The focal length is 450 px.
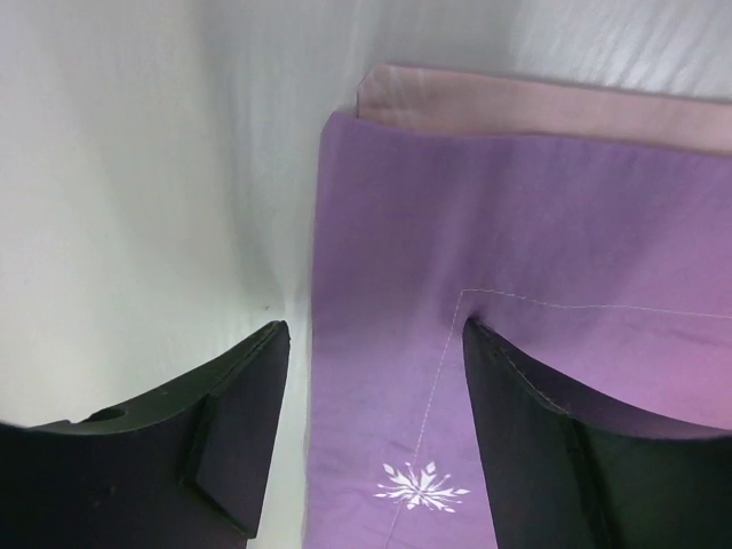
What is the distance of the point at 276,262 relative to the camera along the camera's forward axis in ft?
0.464

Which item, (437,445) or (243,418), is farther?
(437,445)

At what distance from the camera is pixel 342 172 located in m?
0.119

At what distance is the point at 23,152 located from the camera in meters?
0.131

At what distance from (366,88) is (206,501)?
0.093 m

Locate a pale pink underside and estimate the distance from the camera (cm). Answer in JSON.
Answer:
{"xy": [515, 109], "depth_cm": 10.2}

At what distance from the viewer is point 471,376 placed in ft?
0.443

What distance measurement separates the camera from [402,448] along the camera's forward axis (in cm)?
19.1

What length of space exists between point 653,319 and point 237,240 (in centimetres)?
12.9

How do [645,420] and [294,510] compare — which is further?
[294,510]

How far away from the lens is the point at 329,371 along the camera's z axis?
0.553 feet

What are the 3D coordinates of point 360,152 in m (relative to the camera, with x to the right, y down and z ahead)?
(-0.003, -0.031, 0.115)

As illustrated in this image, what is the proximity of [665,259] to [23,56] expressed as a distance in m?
0.177

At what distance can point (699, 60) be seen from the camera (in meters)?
0.093

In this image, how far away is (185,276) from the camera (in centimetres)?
15.1

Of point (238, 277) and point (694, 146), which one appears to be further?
point (238, 277)

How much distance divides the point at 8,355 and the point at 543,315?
0.731 ft

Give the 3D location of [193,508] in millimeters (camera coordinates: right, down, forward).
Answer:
(-30, 39, 74)
